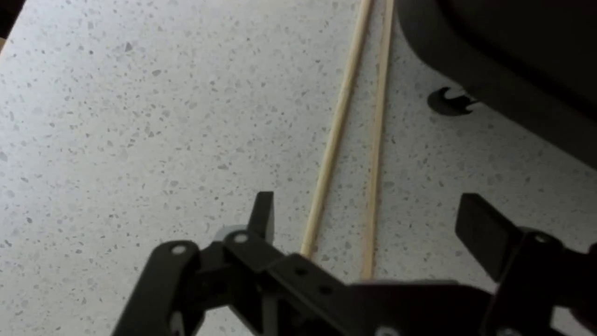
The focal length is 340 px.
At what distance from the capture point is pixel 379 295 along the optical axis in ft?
0.289

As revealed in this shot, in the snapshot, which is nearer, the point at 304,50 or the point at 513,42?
the point at 513,42

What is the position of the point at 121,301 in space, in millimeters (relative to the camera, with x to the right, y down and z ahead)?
(-108, 79, 205)

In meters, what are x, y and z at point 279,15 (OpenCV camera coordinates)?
(-0.013, -0.087, 0.193)

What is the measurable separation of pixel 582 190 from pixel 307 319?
0.203 meters

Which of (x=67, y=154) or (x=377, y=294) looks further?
(x=67, y=154)

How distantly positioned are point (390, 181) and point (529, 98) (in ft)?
0.313

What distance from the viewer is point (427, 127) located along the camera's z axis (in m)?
0.197

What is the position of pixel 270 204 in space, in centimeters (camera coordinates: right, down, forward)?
(-1.3, 1.5, 14.6)

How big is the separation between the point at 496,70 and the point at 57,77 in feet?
0.722

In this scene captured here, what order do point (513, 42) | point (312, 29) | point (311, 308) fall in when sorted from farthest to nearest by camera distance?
1. point (312, 29)
2. point (513, 42)
3. point (311, 308)

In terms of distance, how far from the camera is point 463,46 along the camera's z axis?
0.106 metres

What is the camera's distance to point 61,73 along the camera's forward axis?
0.642ft

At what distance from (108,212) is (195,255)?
0.125 metres

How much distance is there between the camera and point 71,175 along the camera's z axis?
20.0 centimetres

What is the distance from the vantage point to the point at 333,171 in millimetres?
199

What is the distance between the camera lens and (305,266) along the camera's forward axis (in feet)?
0.309

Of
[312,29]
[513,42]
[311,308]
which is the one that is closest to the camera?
[311,308]

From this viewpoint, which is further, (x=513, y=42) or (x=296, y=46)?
(x=296, y=46)

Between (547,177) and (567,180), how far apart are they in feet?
0.039

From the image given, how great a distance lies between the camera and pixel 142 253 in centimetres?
20.3

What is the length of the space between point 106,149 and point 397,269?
18.5 cm

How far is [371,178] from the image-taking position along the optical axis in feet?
0.644
